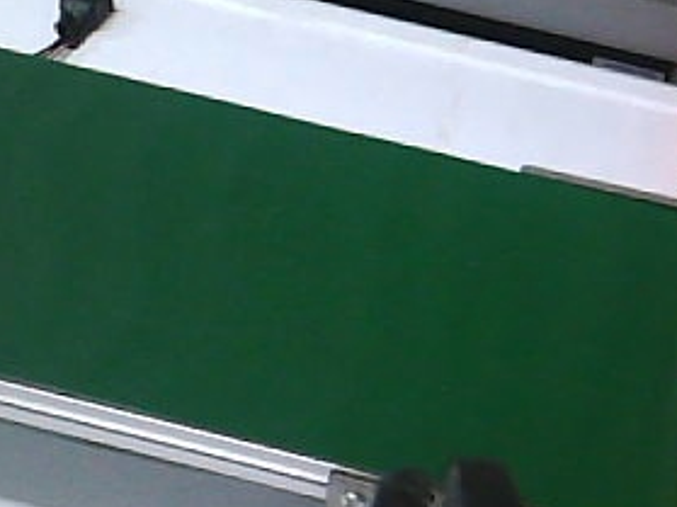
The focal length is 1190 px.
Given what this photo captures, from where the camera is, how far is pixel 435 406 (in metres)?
0.381

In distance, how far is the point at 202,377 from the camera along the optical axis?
0.384 meters

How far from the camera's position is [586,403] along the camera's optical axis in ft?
1.262

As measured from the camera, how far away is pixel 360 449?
369 millimetres

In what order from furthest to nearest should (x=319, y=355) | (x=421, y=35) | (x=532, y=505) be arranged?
1. (x=421, y=35)
2. (x=319, y=355)
3. (x=532, y=505)

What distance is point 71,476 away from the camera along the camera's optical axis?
436 mm

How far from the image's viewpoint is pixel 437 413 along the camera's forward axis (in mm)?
380

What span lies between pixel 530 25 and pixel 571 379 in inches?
11.19

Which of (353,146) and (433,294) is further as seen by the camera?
(353,146)

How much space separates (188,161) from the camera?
450mm

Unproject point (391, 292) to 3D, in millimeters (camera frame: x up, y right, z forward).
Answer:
(-13, 18, 412)

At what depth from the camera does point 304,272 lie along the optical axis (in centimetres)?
41.6

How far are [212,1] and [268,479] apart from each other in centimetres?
33.4

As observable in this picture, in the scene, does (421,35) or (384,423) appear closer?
(384,423)

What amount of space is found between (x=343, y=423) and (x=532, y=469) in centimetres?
6.1

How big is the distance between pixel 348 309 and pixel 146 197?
0.285 ft

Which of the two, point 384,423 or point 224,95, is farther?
point 224,95

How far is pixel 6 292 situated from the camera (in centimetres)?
40.3

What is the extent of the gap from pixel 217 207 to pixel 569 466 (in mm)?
157

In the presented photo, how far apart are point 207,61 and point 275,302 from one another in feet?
0.752

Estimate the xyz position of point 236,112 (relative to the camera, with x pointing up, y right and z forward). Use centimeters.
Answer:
(5.5, -3.9, 46.9)

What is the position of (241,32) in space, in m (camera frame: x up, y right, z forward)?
(0.114, -0.050, 0.619)

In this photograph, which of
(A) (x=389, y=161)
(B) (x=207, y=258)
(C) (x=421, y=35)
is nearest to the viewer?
(B) (x=207, y=258)
